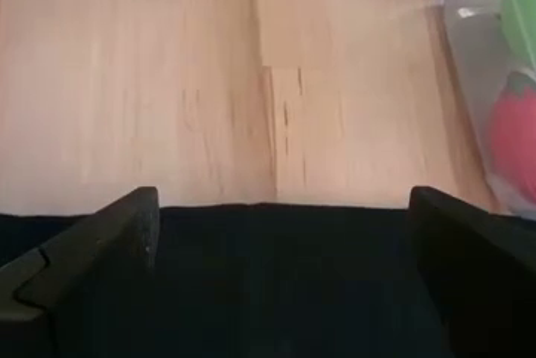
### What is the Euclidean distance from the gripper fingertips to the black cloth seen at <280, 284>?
Something like 11.6 centimeters.

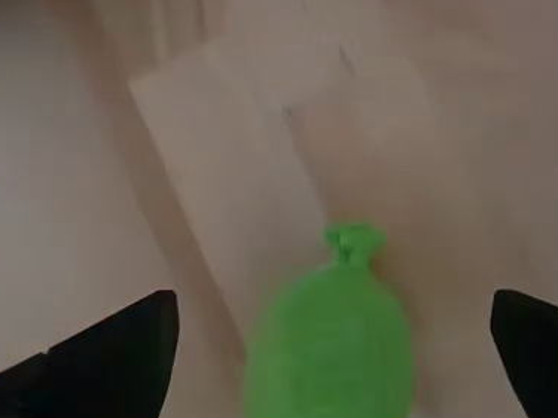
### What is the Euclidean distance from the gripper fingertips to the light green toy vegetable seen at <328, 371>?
Something like 3.4 centimeters.

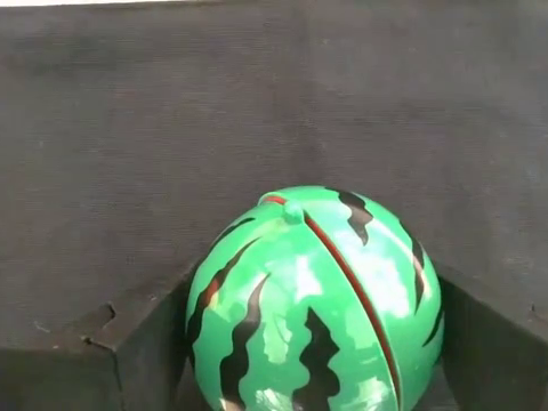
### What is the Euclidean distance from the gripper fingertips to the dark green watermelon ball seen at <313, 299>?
Something like 4.3 centimeters.

